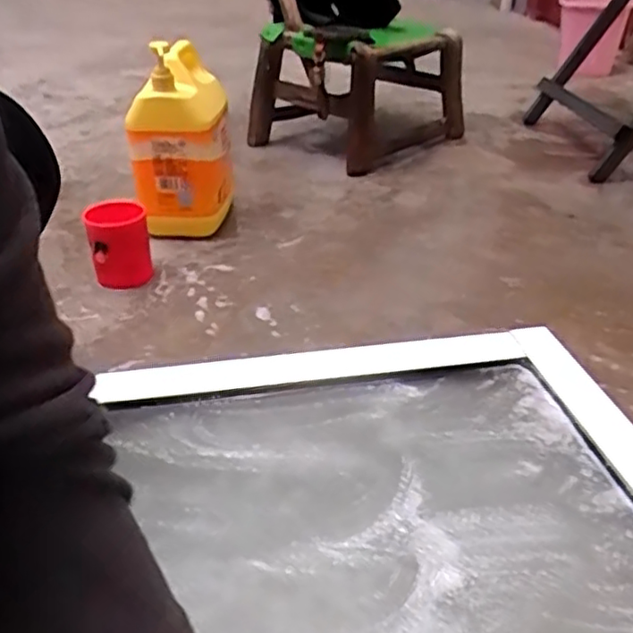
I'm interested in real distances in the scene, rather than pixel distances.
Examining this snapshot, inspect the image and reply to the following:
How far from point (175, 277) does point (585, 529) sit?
0.658 metres

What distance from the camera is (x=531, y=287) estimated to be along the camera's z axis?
38.26 inches

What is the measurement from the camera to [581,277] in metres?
1.004

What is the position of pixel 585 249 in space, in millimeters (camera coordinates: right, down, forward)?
(446, -111, 1099)

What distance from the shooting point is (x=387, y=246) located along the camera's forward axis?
109.3cm

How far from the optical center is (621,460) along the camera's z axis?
63.1 cm

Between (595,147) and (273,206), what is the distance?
681 millimetres

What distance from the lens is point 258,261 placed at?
3.427 ft

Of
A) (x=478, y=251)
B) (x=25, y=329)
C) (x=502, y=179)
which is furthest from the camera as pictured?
(x=502, y=179)

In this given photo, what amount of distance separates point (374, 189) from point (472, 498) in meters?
0.809

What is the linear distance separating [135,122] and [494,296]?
1.988 feet

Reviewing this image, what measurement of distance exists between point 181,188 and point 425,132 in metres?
0.718

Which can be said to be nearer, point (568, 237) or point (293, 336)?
point (293, 336)

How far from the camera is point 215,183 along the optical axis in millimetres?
1100

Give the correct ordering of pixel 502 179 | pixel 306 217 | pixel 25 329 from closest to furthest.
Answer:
pixel 25 329, pixel 306 217, pixel 502 179

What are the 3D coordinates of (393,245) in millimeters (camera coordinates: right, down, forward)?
(128, -117, 1092)

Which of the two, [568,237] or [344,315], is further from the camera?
[568,237]

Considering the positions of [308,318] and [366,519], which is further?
[308,318]

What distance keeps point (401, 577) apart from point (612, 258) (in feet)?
2.469

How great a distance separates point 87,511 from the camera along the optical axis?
0.218 metres

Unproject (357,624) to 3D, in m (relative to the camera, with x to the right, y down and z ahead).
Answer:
(0.030, 0.231, 0.496)

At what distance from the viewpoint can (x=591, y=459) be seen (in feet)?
2.109

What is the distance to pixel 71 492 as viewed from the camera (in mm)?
213
